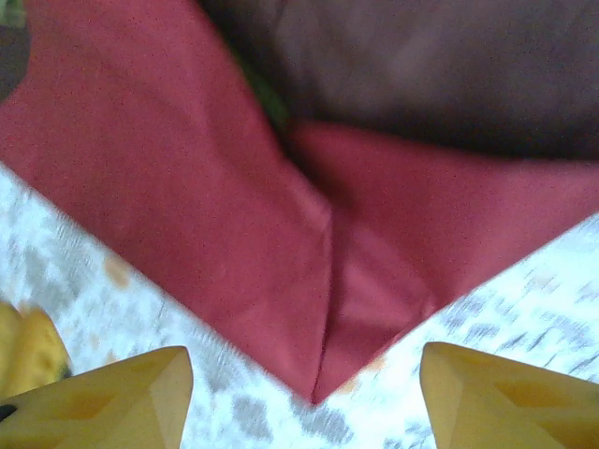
In this image, the depth of pixel [119, 341] is roughly 45.2 centimetres.
With pixel [500, 228] set to zero depth, pixel [29, 32] sits at 12.7 centimetres.
Between pixel [54, 47] and pixel [179, 24], the one lying at greater depth is pixel [54, 47].
